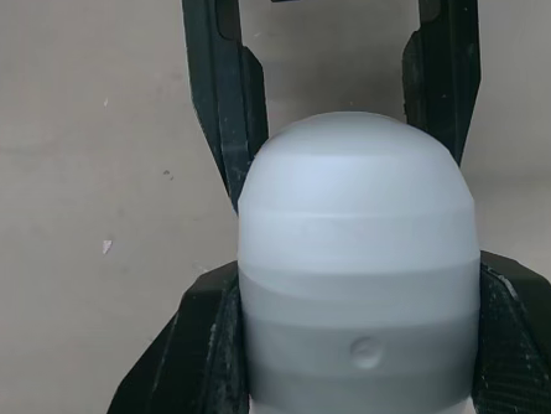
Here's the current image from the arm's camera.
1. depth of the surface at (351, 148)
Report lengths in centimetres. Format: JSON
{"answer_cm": 7.8}
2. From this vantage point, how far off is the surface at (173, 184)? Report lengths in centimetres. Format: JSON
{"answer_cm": 19.0}
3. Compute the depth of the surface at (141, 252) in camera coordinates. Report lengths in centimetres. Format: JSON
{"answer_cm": 19.3}
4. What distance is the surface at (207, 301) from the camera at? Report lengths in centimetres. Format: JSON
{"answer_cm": 7.6}
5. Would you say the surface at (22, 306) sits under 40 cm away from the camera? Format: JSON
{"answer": true}
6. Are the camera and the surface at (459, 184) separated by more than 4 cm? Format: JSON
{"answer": true}
